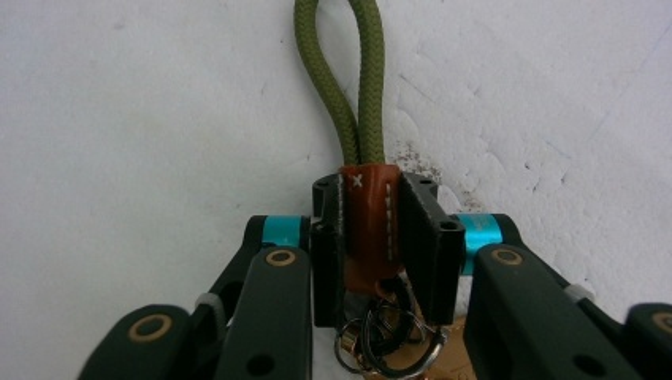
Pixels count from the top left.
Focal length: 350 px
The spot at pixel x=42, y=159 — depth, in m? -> 0.114 m
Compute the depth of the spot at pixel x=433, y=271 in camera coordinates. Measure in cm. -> 7.4 cm
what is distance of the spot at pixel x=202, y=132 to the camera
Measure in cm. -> 11.6 cm
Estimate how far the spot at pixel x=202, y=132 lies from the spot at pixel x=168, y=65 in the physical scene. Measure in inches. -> 1.0 in
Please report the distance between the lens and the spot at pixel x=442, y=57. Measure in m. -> 0.120 m
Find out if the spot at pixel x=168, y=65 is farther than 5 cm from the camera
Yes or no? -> yes
